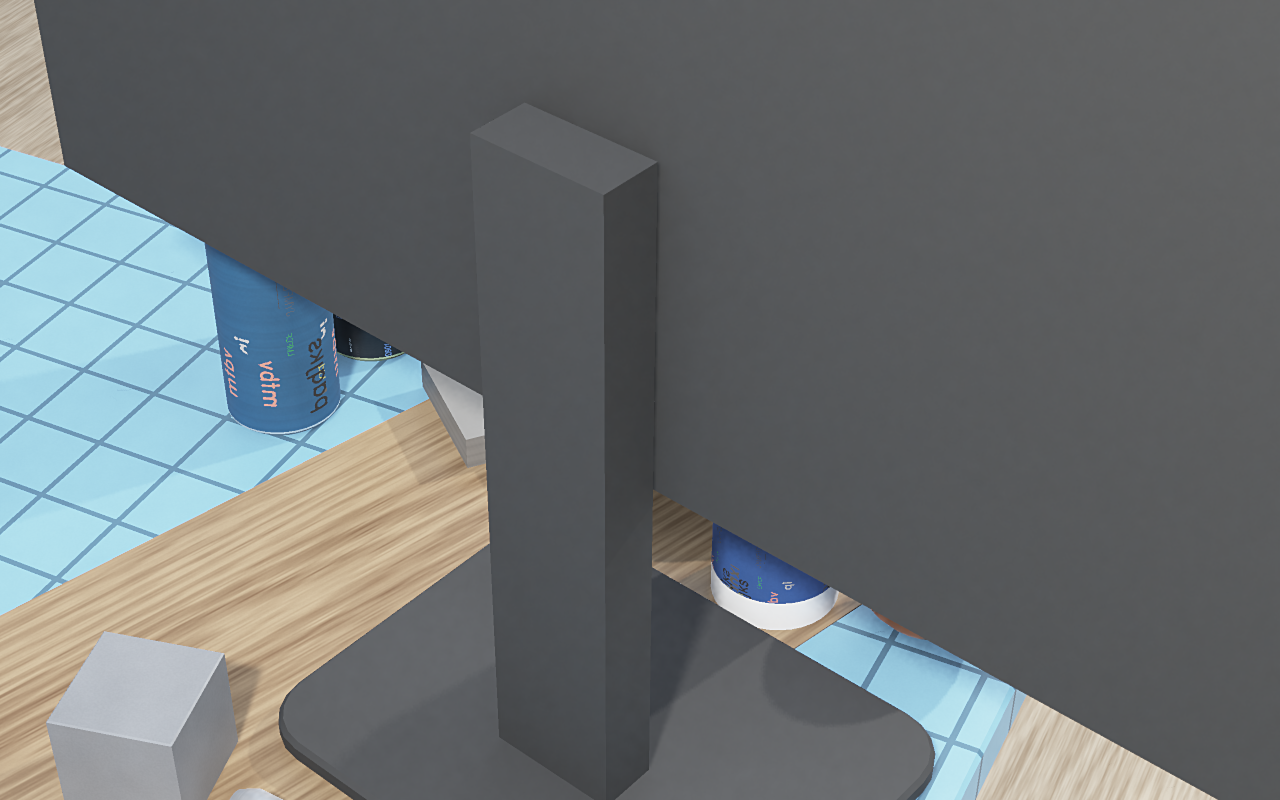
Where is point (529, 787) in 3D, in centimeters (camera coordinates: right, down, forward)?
(-4.2, 14.7, 80.0)

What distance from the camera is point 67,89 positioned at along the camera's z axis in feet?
2.815

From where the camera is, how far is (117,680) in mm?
789

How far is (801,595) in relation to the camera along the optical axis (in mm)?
873

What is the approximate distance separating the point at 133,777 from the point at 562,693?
16.2 centimetres

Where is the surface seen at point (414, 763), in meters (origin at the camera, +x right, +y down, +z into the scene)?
(-0.086, 0.139, 0.809)

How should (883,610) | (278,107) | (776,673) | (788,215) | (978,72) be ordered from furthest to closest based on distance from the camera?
(776,673) → (278,107) → (883,610) → (788,215) → (978,72)

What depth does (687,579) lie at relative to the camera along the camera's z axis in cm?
90.8

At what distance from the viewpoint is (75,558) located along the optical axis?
91.7cm

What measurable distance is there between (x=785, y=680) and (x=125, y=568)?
290 millimetres

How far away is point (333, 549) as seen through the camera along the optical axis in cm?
92.1

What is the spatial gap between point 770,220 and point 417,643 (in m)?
0.310

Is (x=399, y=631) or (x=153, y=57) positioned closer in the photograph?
(x=153, y=57)

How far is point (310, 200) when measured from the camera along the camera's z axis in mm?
780

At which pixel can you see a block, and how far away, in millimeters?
(143,722), 772 millimeters

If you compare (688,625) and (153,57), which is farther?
(688,625)

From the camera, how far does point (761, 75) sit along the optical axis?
59.9 cm

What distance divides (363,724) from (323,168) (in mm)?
219
